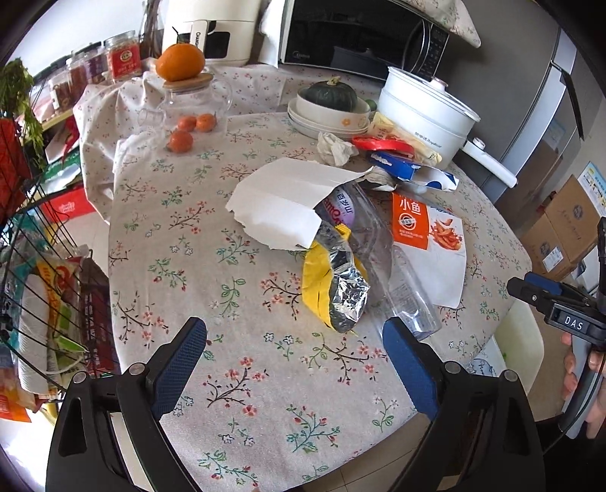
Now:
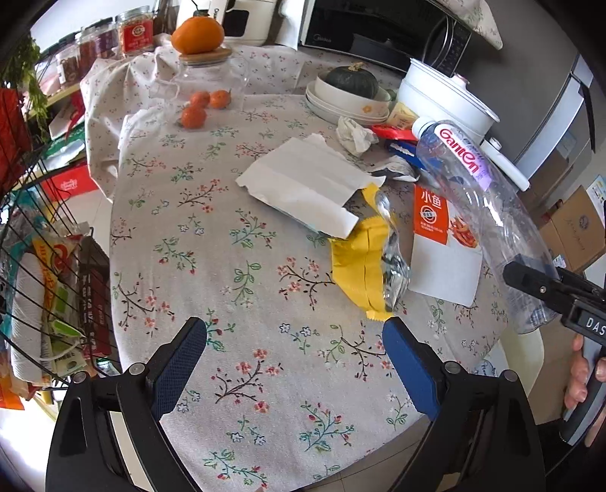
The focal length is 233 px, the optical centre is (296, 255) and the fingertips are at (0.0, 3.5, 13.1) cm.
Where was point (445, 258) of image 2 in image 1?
[427, 263]
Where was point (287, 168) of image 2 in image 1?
[270, 186]
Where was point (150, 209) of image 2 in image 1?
[144, 232]
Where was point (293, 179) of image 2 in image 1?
[276, 197]
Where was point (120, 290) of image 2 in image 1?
[119, 307]
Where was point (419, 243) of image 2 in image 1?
[398, 251]
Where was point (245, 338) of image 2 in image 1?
[232, 348]
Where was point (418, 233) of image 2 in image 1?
[397, 241]
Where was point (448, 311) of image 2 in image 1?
[433, 314]
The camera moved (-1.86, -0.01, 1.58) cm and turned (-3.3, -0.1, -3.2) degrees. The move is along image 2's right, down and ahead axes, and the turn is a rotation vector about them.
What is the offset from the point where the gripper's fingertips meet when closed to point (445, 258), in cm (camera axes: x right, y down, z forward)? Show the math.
In image 1: (427, 263)
Lens distortion: too large to triangulate
Depth ≈ 23.8 cm
Right of the camera ≈ 17.9 cm
Down from the camera ≈ 0.4 cm
From the fingertips = (right, down, depth) - fingertips = (17.9, 0.4, 23.8) - (0.0, 3.5, 13.1) = (17.9, -3.1, 10.7) cm
Between the fingers? no
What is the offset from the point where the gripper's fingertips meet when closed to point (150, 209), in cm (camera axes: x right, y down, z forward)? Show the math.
In image 1: (144, 232)
Lens distortion: too large to triangulate
Depth ≈ 21.9 cm
Right of the camera ≈ -16.3 cm
Down from the camera ≈ -5.1 cm
From the fingertips = (right, down, depth) - fingertips = (-16.3, -5.1, 21.9) - (0.0, 3.5, 13.1) = (-16.3, -8.6, 8.8) cm
Between the fingers? no
